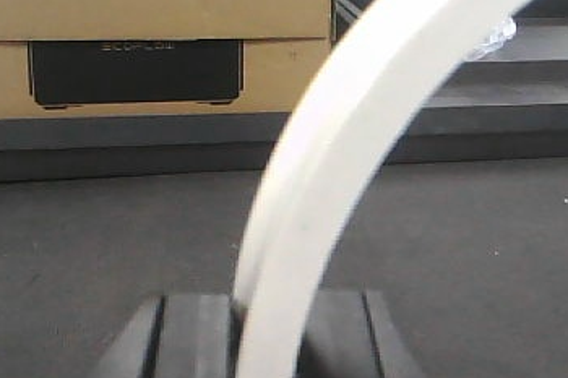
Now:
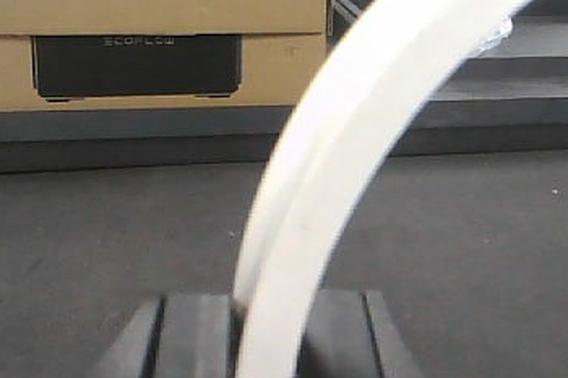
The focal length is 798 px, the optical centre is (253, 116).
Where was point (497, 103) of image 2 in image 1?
[504, 109]
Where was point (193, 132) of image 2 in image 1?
[194, 139]
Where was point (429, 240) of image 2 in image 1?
[436, 252]
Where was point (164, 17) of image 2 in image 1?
[164, 22]
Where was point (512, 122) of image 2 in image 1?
[519, 129]
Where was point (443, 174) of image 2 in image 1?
[450, 182]
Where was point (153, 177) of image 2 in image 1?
[152, 186]
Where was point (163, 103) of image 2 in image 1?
[162, 109]
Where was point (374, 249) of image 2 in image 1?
[380, 261]
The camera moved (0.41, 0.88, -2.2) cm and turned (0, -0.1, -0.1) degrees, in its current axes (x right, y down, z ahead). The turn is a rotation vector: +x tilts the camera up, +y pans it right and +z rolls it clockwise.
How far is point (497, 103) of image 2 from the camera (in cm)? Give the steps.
Match in image 1: (504, 109)
Lens distortion: small
Without the rotation = (504, 109) rotated by (0, 0.1, 0.1) degrees = (506, 109)
Disparity in x = 506 − 497 = 9 px, too small to triangulate
Estimated depth ≈ 98.5 cm
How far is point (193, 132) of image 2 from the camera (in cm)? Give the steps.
Match in image 1: (194, 139)
Lens distortion: small
Without the rotation = (194, 139) rotated by (0, 0.1, 0.1) degrees = (195, 139)
Disparity in y = 139 − 132 = 7 px, too small to triangulate
Estimated depth ≈ 92.6 cm
